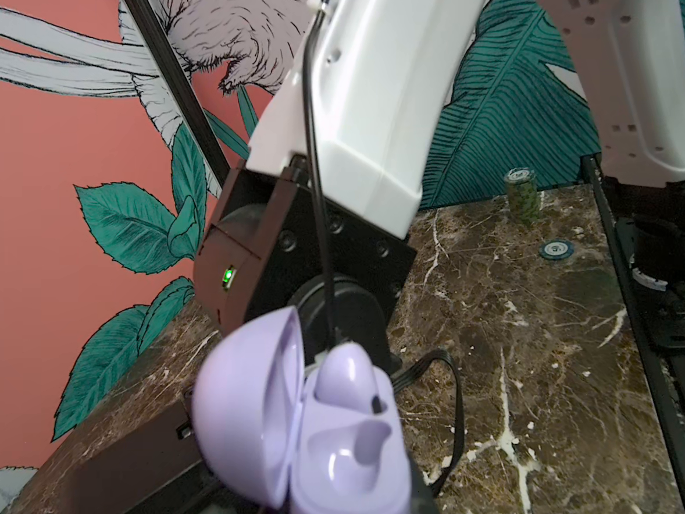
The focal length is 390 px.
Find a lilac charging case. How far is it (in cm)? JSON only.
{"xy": [313, 453], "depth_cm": 6.5}
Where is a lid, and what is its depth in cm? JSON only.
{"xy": [247, 404], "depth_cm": 6.4}
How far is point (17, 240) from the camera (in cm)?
58.3
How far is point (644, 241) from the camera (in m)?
0.386
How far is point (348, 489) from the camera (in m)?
0.061
